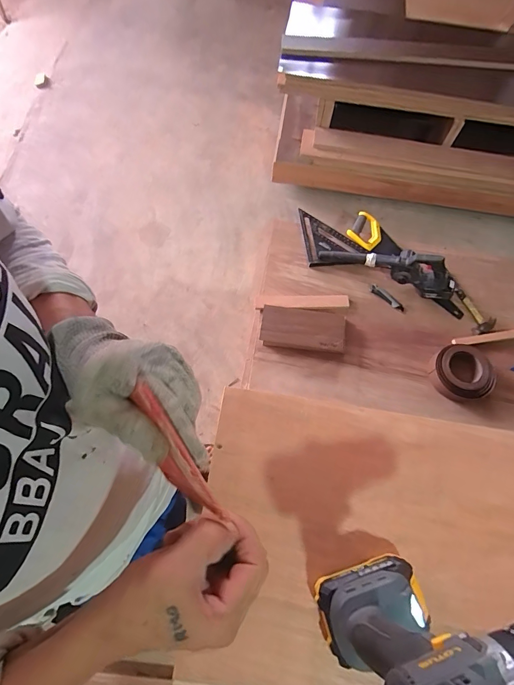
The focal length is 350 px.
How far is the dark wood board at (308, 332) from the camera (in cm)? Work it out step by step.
Edge pixels: (260, 324), (345, 333)
Real span across the line of sight: about 32.1 cm
Apparent span = sqrt((345 - 260)^2 + (333 - 324)^2) = 85 px
Distance from the camera = focal length * real span / apparent span = 350 * 32.1 / 85 = 132.2 cm
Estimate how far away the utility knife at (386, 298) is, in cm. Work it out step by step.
Edge pixels: (370, 286), (404, 310)
Real span across the line of sight: about 16.4 cm
Apparent span = sqrt((404 - 370)^2 + (310 - 286)^2) = 42 px
Distance from the camera = focal length * real span / apparent span = 350 * 16.4 / 42 = 136.7 cm
